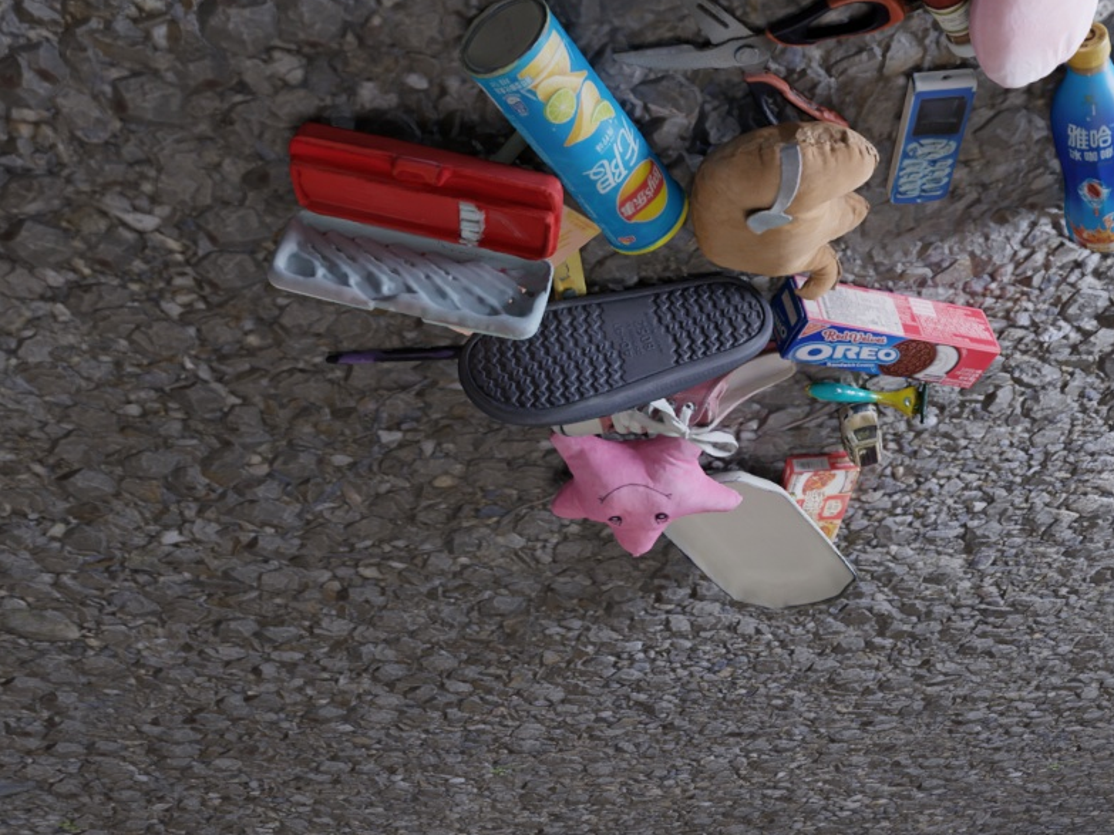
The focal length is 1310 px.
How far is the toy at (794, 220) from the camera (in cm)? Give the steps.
Opposite edges: (690, 209), (869, 209)
True size across the line of sight ≈ 13.9 cm
Size in the image = 869 - 690 = 179 px
Depth = focal length * true size / size in the image = 1310 * 13.9 / 179 = 101.7 cm
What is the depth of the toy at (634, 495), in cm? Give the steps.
Opposite edges: (556, 495), (742, 498)
True size across the line of sight ≈ 18.6 cm
Size in the image = sqrt((742 - 556)^2 + (498 - 495)^2) = 186 px
Depth = focal length * true size / size in the image = 1310 * 18.6 / 186 = 131.0 cm
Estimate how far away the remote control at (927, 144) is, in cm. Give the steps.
Opposite edges: (946, 69), (917, 203)
True size across the line of sight ≈ 10.5 cm
Size in the image = sqrt((946 - 917)^2 + (203 - 69)^2) = 137 px
Depth = focal length * true size / size in the image = 1310 * 10.5 / 137 = 100.4 cm
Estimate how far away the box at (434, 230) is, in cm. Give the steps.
Opposite edges: (293, 187), (559, 243)
True size across the line of sight ≈ 19.3 cm
Size in the image = sqrt((559 - 293)^2 + (243 - 187)^2) = 272 px
Depth = focal length * true size / size in the image = 1310 * 19.3 / 272 = 93.0 cm
